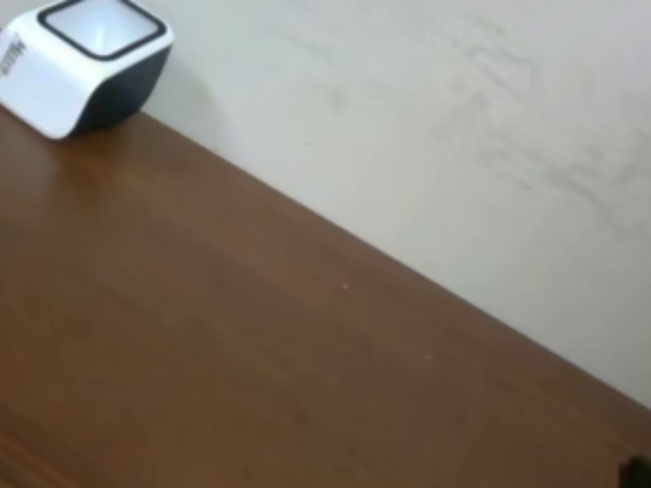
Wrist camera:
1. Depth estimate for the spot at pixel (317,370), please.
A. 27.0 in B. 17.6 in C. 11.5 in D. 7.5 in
B.
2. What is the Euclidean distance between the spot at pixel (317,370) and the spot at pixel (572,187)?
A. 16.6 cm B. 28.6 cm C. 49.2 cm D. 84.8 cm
B.
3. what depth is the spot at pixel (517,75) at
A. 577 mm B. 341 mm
A.
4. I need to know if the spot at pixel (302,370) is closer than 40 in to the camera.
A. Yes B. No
A.
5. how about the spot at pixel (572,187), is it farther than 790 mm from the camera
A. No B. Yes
A.
